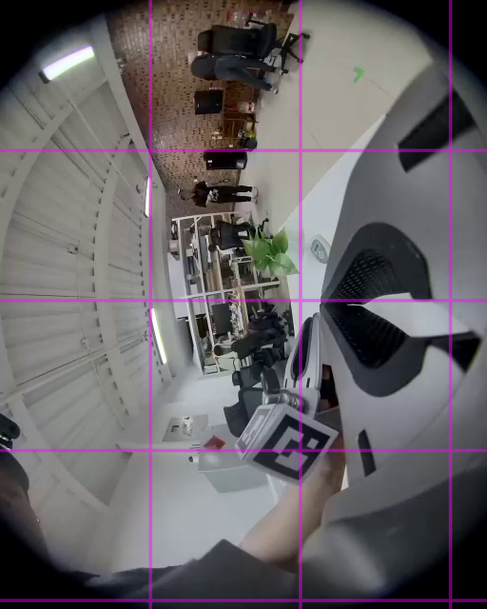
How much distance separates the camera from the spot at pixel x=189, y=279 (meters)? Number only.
3.42
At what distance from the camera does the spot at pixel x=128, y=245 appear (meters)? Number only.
2.56
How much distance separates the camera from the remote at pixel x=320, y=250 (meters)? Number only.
0.40
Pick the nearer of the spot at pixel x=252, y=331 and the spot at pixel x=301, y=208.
spot at pixel x=301, y=208
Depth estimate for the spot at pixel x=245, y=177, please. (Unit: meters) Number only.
3.20
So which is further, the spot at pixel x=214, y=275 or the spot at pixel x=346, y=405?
spot at pixel x=214, y=275
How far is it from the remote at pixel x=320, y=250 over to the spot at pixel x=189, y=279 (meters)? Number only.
3.47
